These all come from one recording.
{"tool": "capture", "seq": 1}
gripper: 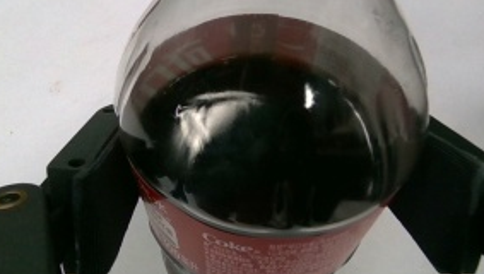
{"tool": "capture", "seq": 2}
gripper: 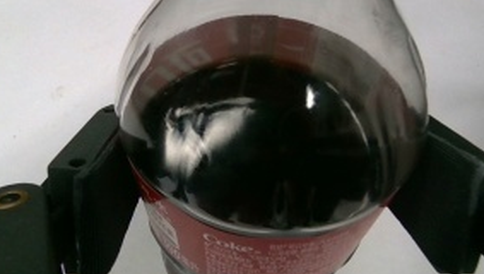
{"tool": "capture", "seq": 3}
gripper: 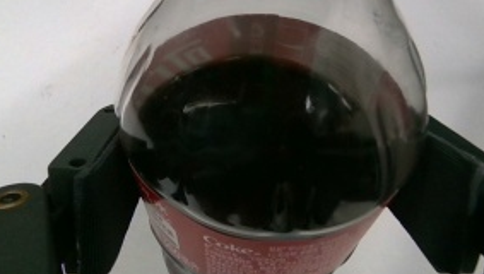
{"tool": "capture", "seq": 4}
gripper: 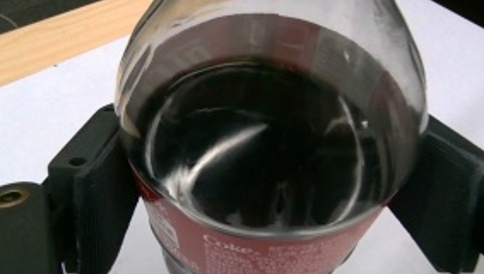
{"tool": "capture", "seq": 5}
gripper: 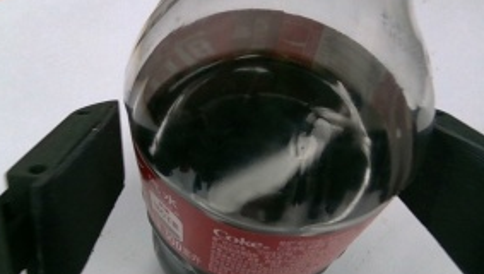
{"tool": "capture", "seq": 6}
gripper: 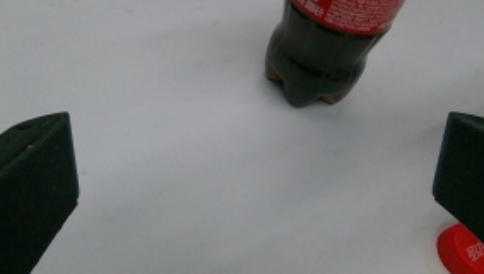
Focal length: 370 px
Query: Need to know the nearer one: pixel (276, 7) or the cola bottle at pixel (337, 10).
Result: cola bottle at pixel (337, 10)
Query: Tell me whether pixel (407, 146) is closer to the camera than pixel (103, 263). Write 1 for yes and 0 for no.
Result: 0
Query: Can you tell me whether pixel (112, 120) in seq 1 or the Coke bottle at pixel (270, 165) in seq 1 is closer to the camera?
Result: Coke bottle at pixel (270, 165) in seq 1
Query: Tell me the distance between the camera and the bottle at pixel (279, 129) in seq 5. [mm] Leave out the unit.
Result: 67
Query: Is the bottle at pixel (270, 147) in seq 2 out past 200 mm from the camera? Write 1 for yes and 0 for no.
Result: 0
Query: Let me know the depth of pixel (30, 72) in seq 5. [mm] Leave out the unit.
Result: 199
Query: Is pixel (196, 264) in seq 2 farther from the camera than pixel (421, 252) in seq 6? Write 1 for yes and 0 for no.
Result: 0
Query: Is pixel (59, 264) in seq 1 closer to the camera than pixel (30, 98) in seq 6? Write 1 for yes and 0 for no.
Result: 1
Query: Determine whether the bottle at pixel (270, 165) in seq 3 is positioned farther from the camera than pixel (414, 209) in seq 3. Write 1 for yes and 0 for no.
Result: 0
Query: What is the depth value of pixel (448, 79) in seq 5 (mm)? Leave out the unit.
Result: 231
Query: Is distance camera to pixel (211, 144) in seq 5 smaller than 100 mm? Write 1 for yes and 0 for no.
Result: 1
